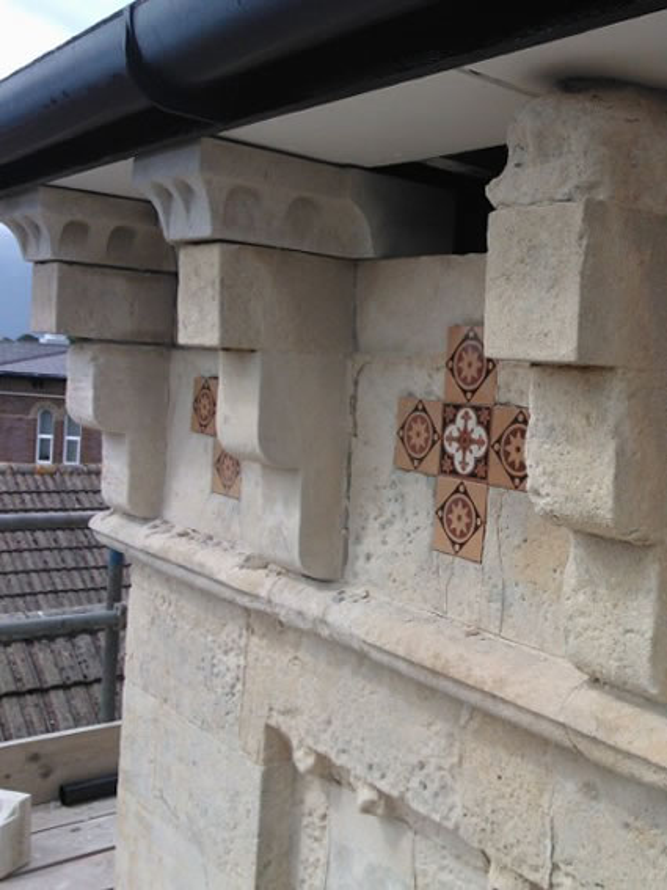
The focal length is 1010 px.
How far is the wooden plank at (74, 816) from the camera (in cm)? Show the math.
Edge pixels: (31, 821), (115, 801)
True size ≈ 29.8 cm
Size in the image = √((115 - 31)² + (821 - 801)²) = 86 px
Depth = focal length × true size / size in the image = 1010 × 29.8 / 86 = 350.0 cm
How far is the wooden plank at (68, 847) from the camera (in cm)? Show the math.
Edge pixels: (22, 874), (113, 814)
True size ≈ 35.6 cm
Size in the image = √((113 - 22)² + (874 - 814)²) = 109 px
Depth = focal length × true size / size in the image = 1010 × 35.6 / 109 = 329.9 cm
